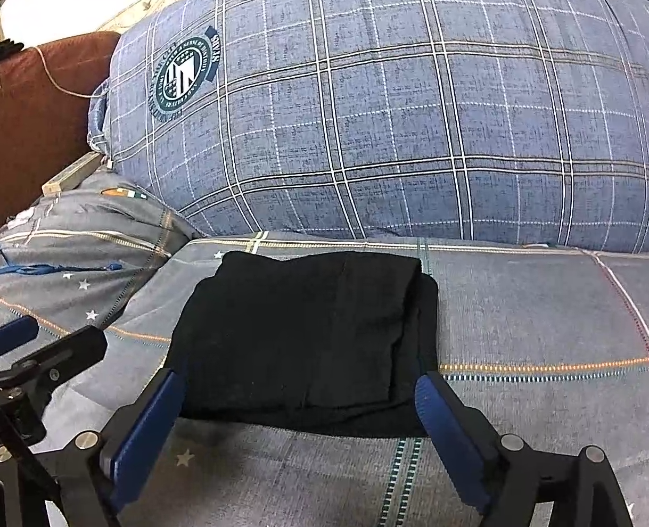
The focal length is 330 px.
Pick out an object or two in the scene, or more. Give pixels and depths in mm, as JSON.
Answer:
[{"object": "pants", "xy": [303, 337], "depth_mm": 214}, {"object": "grey bedspread", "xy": [543, 321], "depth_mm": 248}, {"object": "blue plaid bedding roll", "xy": [410, 103], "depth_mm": 372}]

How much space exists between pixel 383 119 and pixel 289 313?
290mm

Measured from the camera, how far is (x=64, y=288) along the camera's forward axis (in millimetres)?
333

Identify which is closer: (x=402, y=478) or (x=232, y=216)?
(x=402, y=478)

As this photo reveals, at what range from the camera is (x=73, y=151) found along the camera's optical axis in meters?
0.538

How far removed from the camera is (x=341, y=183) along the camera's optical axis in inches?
16.86

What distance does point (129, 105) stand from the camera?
47.2 centimetres

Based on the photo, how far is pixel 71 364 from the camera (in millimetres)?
108

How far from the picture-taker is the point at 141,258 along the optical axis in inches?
17.54

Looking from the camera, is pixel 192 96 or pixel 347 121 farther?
pixel 192 96

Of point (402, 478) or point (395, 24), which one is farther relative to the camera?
point (395, 24)

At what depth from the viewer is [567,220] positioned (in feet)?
1.192

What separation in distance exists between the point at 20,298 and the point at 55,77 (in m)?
0.551

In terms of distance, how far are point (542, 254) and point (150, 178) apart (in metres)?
0.613

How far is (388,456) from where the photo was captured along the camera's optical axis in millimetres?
183

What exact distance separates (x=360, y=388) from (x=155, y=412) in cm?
12.2

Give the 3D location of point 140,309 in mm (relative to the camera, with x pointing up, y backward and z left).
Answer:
(-58, -377, 240)

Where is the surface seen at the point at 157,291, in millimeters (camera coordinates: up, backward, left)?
(-37, -403, 225)
